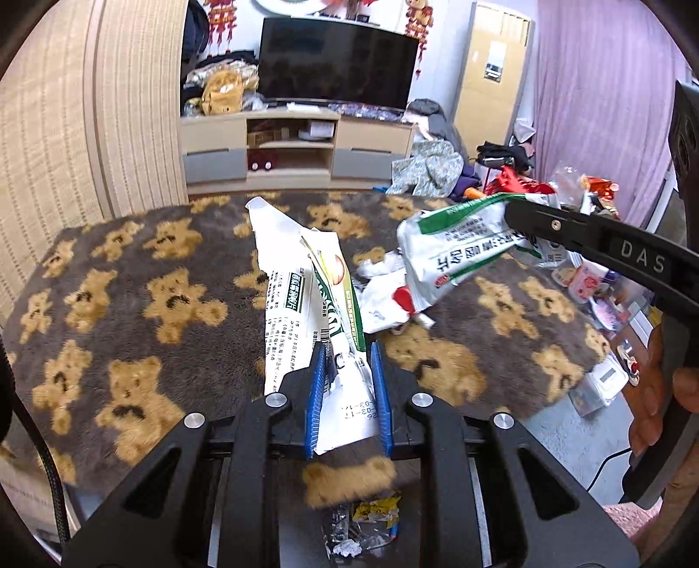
Of the two, pixel (421, 397) and the crumpled white plastic scrap located at (380, 297), which is closest to the camera?
Pixel (421, 397)
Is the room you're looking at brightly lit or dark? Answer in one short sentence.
The room is brightly lit.
The bear-print blanket located at (131, 306) is how far from the camera?
10.7 in
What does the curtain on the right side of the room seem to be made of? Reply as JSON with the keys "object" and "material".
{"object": "curtain", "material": "fabric"}
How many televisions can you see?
Just one.
